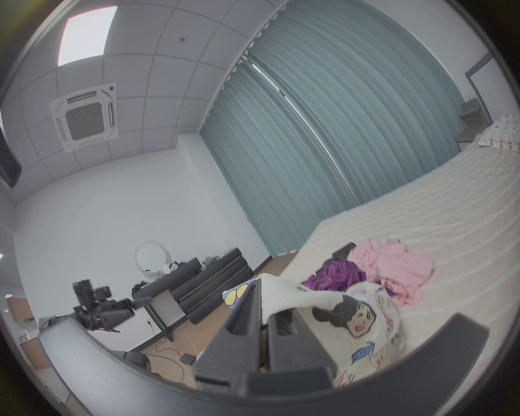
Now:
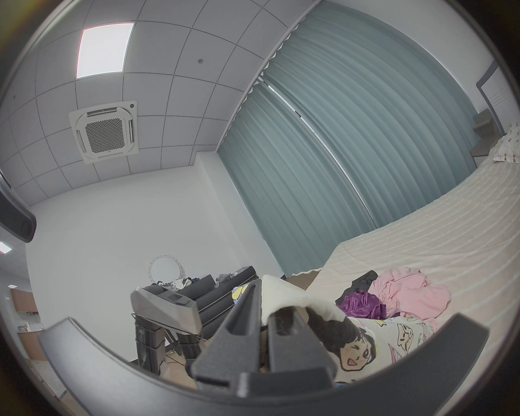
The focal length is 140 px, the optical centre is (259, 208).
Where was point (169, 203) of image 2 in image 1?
[152, 188]
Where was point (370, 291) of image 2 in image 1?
[348, 259]
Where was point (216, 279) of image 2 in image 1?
[202, 262]
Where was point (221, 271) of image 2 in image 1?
[208, 254]
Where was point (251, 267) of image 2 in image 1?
[237, 249]
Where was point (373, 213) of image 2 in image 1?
[355, 191]
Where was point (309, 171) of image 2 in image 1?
[292, 151]
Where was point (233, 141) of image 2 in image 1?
[216, 122]
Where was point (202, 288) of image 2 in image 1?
[189, 272]
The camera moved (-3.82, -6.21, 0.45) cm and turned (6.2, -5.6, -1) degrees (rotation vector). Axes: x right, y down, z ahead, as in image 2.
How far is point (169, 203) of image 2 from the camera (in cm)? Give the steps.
In image 1: (152, 188)
Lens distortion: too large to triangulate
Depth: about 221.0 cm
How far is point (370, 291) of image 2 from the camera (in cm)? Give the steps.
In image 1: (348, 259)
Lens distortion: too large to triangulate
Depth: about 37.1 cm
